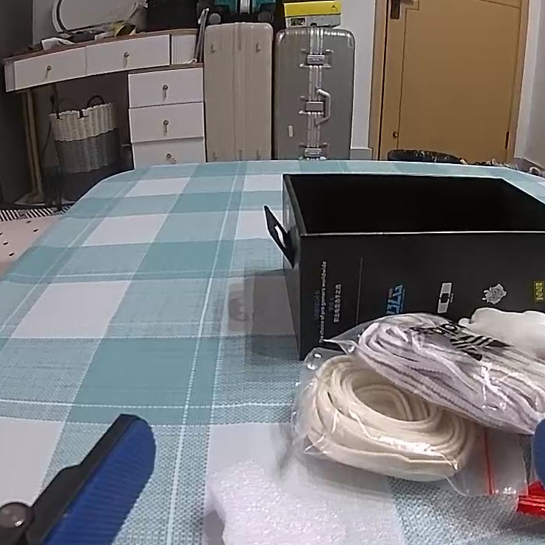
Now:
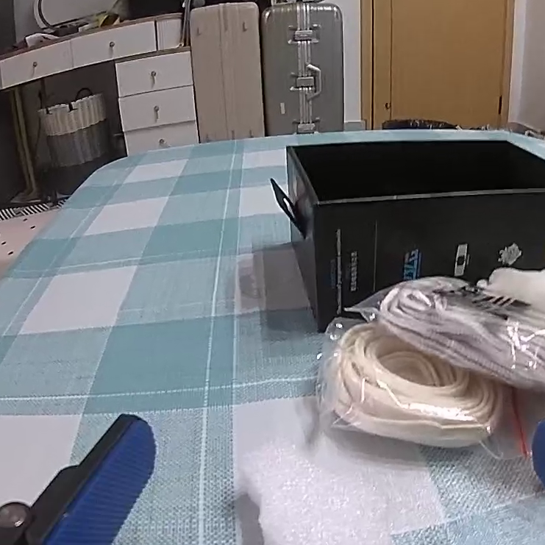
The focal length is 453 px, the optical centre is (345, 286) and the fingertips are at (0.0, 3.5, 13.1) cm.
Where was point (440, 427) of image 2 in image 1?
[408, 461]
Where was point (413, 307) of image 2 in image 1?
[391, 342]
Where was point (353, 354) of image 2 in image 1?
[329, 385]
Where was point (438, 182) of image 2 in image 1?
[428, 219]
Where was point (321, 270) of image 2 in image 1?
[304, 300]
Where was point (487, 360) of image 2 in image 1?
[459, 398]
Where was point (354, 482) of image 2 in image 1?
[318, 509]
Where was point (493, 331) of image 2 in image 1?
[466, 371]
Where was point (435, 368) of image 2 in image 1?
[408, 403]
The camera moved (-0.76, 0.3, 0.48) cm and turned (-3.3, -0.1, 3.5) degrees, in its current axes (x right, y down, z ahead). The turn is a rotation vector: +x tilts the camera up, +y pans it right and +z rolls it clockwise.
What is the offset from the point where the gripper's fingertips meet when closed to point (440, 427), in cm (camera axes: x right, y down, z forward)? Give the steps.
In image 1: (408, 461)
Lens distortion: large, but it has little effect on this depth
With the camera's turn undone = (408, 461) rotated by (3.3, 0.1, -3.5) degrees = (417, 428)
Parallax in x = 417 - 440 = -23 px
Pixels from centre = 417 - 345 = 72 px
Depth = (focal length * move right - pixels from centre * move ahead) / parallax = (453 * (-0.76) - 72 * 0.48) / (-23) = (-344.28 - 34.56) / (-23) = -378.84 / (-23) = 16.5 cm
Right of the camera ≈ 3.6 cm
Down from the camera ≈ 5.4 cm
Offset = (right, down, depth) - fingertips = (3.6, 5.4, 16.5) - (0.0, 3.5, 13.1) = (3.6, 1.9, 3.4) cm
Between the fingers? no
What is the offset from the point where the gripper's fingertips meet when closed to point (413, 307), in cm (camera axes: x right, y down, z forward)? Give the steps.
In image 1: (391, 342)
Lens distortion: small
With the camera's turn undone = (391, 342) rotated by (3.3, 0.1, -3.5) degrees = (394, 313)
Parallax in x = 394 - 413 = -19 px
Pixels from centre = 394 - 345 = 49 px
Depth = (focal length * move right - pixels from centre * move ahead) / parallax = (453 * (-0.76) - 49 * 0.48) / (-19) = (-344.28 - 23.52) / (-19) = -367.8 / (-19) = 19.4 cm
Right of the camera = (x - centre x) * depth / focal length = (413 - 345) * 19.4 / 453 = 2.9 cm
Down from the camera = (y - centre y) * depth / focal length = (307 - 286) * 19.4 / 453 = 0.9 cm
Offset = (right, down, depth) - fingertips = (2.9, 0.9, 19.4) - (0.0, 3.5, 13.1) = (2.9, -2.6, 6.3) cm
Between the fingers? no
